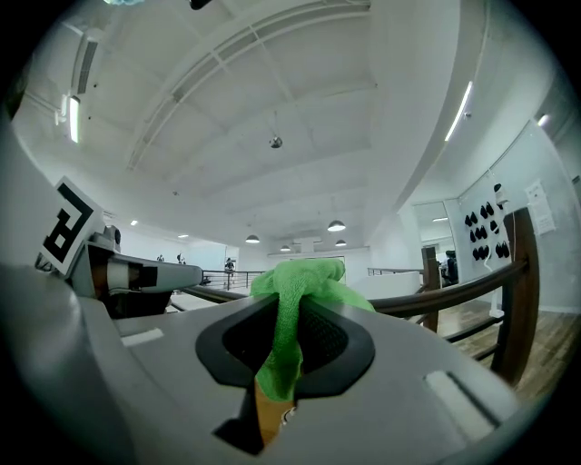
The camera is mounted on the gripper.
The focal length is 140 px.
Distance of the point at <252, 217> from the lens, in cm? Depth: 569.1 centimetres.
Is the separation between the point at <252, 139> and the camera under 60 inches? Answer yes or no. No.
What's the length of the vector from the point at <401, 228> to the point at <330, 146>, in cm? About 237.9 centimetres, straight-line.
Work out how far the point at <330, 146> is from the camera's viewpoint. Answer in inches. Around 106.3 inches.
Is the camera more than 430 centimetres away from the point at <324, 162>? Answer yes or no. No.
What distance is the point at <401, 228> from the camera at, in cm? Close to 254.9 centimetres.
